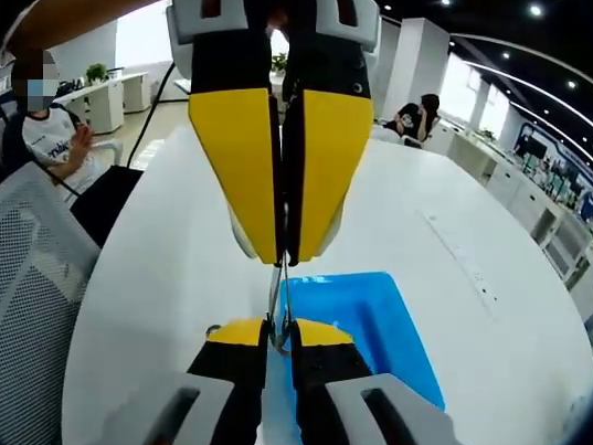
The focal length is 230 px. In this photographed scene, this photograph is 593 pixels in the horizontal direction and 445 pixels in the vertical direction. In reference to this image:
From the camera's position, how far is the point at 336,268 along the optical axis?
29.9 centimetres

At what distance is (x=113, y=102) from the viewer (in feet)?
6.964

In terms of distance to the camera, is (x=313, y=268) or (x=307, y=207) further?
(x=313, y=268)

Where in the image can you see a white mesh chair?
(4, 310)

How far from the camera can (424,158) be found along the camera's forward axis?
80.4 centimetres

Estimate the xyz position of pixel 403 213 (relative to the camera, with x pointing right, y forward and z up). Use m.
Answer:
(0.218, 0.440, 0.017)

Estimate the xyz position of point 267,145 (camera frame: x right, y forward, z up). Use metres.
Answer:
(-0.007, 0.056, 0.019)

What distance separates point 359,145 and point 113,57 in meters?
5.298

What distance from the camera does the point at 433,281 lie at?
1.009 ft

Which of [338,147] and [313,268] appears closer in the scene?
[338,147]

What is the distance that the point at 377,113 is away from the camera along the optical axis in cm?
399.8

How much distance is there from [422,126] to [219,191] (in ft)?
7.177

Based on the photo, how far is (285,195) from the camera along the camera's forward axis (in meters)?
0.068

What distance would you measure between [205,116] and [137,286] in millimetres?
247

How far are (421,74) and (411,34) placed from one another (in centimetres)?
78.9

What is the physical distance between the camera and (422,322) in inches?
9.76

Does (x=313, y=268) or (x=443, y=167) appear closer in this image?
(x=313, y=268)

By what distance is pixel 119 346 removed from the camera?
0.155 m
